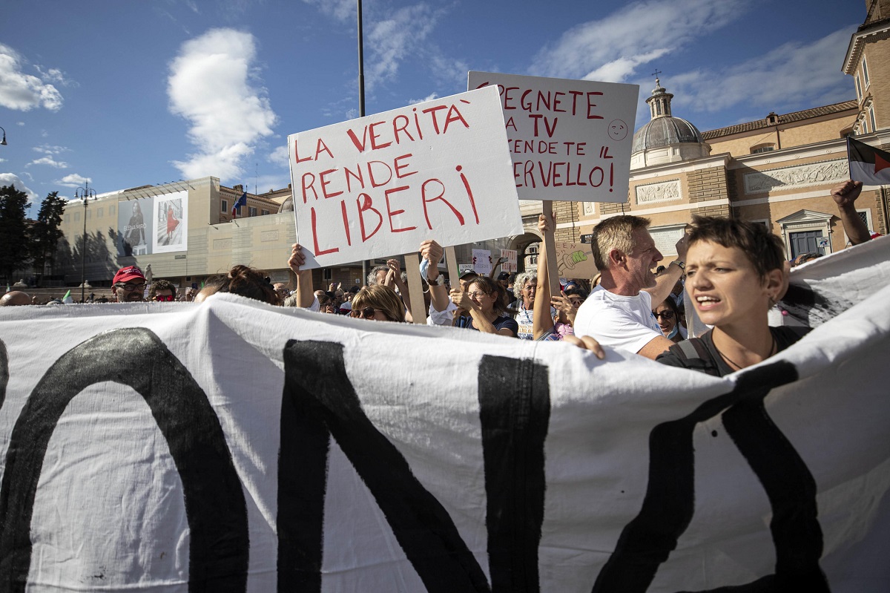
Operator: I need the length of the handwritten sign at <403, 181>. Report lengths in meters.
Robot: Estimated 0.88 meters.
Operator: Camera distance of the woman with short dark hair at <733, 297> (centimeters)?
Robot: 142 centimeters or so.
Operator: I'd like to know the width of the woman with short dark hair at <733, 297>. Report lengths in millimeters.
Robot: My estimate is 376 millimeters.
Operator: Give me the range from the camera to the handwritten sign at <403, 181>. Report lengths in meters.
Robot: Around 2.35 meters.
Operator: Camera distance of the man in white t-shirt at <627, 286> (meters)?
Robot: 2.08 meters from the camera.
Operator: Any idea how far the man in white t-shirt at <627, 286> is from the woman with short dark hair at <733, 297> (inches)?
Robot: About 26 inches.
